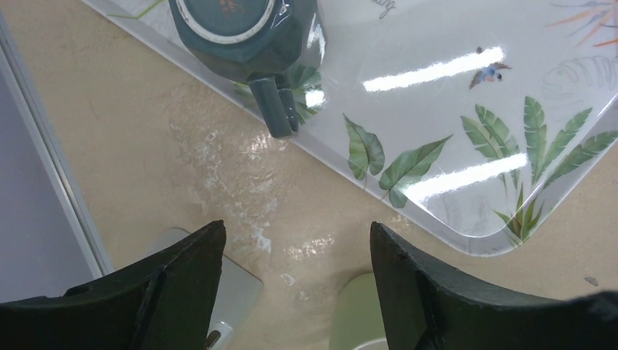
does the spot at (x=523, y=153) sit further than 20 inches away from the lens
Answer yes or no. no
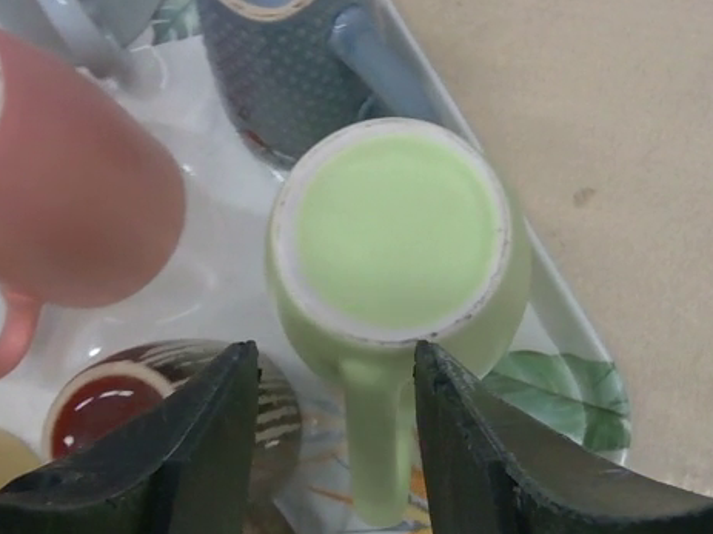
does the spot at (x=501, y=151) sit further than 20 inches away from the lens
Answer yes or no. no
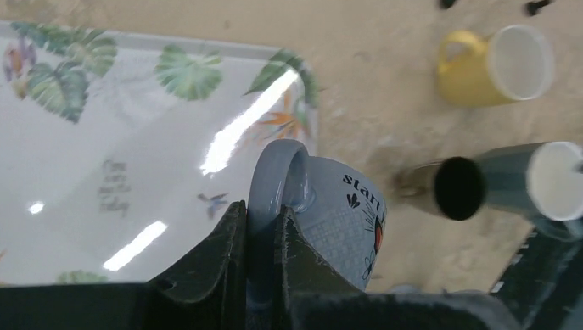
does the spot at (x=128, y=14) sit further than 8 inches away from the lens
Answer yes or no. yes
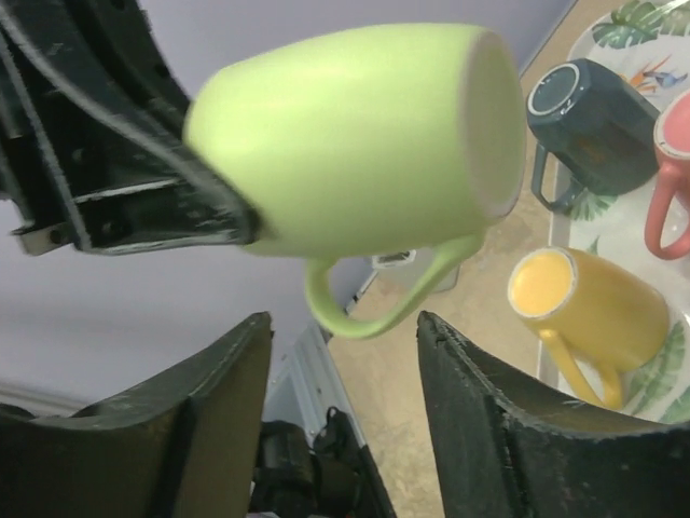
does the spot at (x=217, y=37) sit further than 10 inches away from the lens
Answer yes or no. yes
